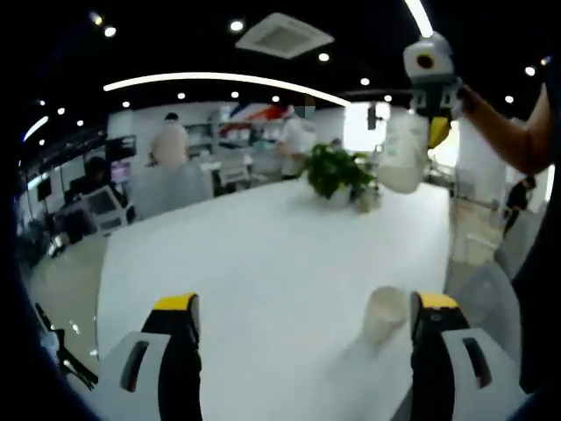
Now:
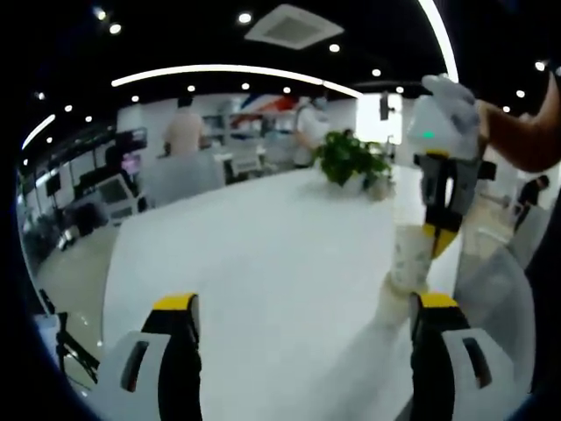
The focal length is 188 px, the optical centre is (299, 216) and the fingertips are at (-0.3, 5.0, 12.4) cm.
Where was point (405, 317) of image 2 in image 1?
[401, 322]
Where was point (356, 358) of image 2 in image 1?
[349, 365]
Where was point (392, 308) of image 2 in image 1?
[381, 320]
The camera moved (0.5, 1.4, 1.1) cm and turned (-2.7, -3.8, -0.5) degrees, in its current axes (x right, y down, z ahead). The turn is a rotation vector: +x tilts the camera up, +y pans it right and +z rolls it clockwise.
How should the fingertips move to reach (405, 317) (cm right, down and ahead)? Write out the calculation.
Same point in image 1: (401, 322)
Lens distortion: too large to triangulate
Estimated depth ≈ 22.7 cm
Right of the camera ≈ 16.6 cm
Down from the camera ≈ 15.9 cm
Offset = (right, down, depth) - fingertips = (16.6, 15.9, 22.7) - (-0.3, 5.0, 12.4) = (16.9, 10.9, 10.3) cm
Between the fingers? no
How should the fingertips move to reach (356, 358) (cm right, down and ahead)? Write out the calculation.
Same point in image 1: (349, 365)
Lens distortion: too large to triangulate
Estimated depth ≈ 21.8 cm
Right of the camera ≈ 8.8 cm
Down from the camera ≈ 22.0 cm
Offset = (right, down, depth) - fingertips = (8.8, 22.0, 21.8) - (-0.3, 5.0, 12.4) = (9.1, 17.0, 9.4) cm
Between the fingers? no
